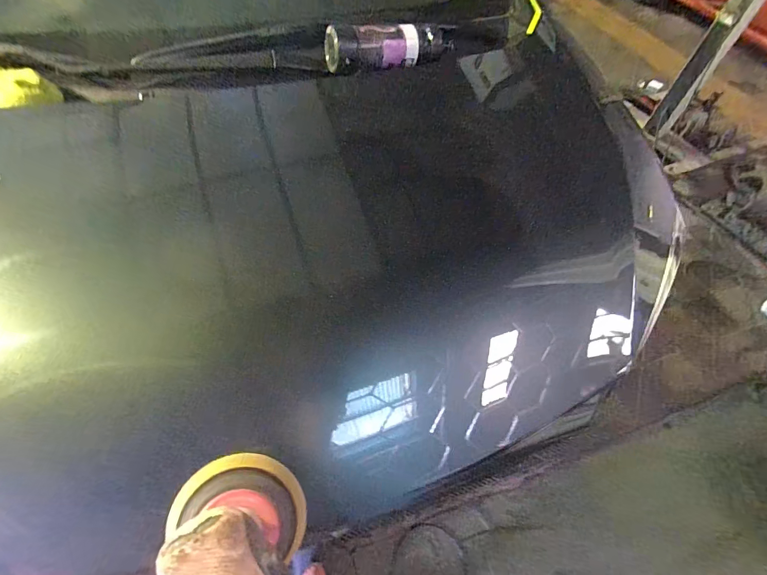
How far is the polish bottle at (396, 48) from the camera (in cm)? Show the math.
Opposite edges: (323, 49), (453, 47)
Physical size ≈ 26.6 cm
Size in pixels = √((453 − 323)² + (49 − 47)²) = 130 px
Focal length ≈ 370 px
Distance from the camera = focal length × physical size / size in pixels = 370 × 26.6 / 130 = 75.7 cm
